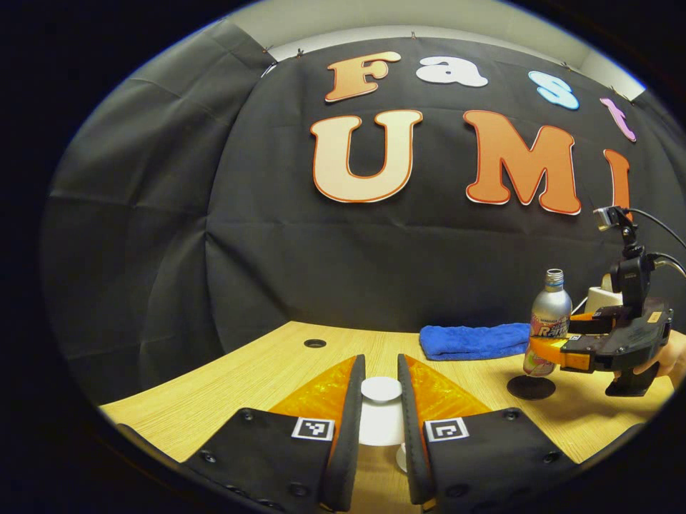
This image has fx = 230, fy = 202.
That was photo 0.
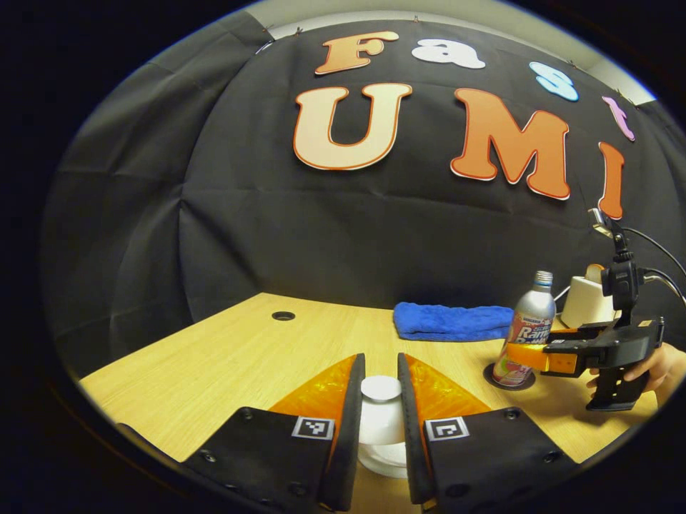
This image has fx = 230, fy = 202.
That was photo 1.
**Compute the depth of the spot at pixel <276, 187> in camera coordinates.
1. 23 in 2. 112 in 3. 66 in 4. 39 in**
1. 23 in

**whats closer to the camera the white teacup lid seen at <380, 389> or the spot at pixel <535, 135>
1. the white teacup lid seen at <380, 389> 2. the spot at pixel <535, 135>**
1. the white teacup lid seen at <380, 389>

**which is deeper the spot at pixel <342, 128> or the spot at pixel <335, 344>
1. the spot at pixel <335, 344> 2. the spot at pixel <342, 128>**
2. the spot at pixel <342, 128>

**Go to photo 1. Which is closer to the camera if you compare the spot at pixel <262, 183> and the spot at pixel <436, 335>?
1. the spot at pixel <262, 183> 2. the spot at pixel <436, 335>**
2. the spot at pixel <436, 335>

